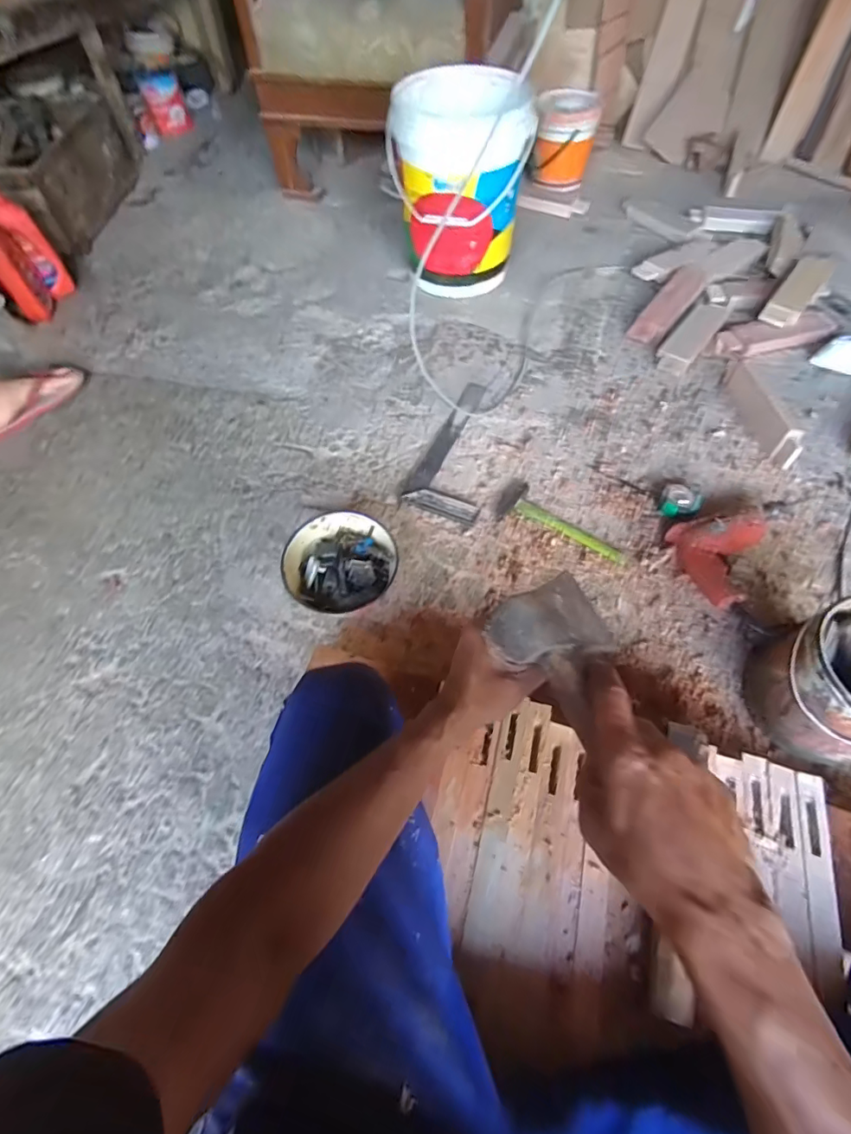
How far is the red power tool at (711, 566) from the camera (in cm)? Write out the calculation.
Edge pixels: (664, 537), (763, 536)
Actual size across the line of sight ≈ 16.5 cm
Size in pixels = √((763 − 664)² + (537 − 536)²) = 99 px
Focal length ≈ 500 px
Distance = focal length × actual size / size in pixels = 500 × 16.5 / 99 = 83.3 cm
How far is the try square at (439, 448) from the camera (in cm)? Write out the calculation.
Edge pixels: (484, 387), (430, 513)
Actual size across the line of sight ≈ 27.8 cm
Size in pixels = √((484 − 430)² + (513 − 387)²) = 137 px
Distance = focal length × actual size / size in pixels = 500 × 27.8 / 137 = 101.5 cm
